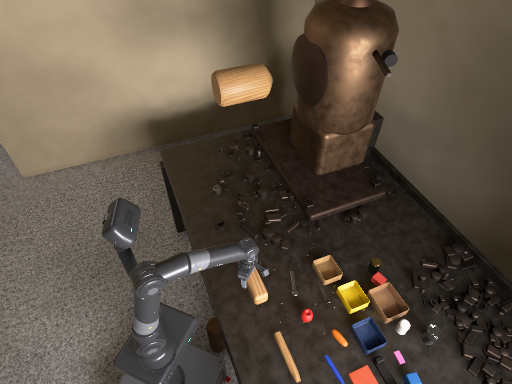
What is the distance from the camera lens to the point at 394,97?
2.797 m

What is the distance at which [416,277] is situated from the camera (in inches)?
71.27

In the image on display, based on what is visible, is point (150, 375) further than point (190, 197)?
No

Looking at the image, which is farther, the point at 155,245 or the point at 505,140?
the point at 155,245

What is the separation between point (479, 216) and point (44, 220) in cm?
350.7

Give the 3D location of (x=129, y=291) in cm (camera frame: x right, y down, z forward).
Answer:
(-97.3, 76.5, 269.4)

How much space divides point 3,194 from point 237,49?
2672 millimetres

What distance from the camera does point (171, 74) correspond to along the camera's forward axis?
11.136ft

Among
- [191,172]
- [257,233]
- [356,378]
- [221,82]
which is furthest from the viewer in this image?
[191,172]

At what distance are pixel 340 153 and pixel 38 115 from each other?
2724 mm

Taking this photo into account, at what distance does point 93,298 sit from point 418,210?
2390 millimetres

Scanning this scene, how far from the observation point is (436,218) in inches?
82.31

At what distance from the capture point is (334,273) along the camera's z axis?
6.090 ft

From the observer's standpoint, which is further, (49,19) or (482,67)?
(49,19)

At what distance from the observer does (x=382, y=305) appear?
1.736 metres

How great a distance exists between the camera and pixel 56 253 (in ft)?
9.586

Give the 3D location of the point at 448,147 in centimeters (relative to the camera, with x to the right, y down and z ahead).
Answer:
(134.1, -31.0, 244.0)

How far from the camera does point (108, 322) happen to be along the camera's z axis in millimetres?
2526

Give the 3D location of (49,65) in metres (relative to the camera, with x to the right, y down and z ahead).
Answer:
(-1.727, -1.058, 2.930)

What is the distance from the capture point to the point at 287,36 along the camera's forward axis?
3598mm

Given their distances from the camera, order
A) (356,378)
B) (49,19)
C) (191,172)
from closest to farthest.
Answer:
1. (356,378)
2. (191,172)
3. (49,19)

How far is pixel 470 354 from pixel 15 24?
3.580m

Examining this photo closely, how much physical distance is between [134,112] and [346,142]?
90.66 inches
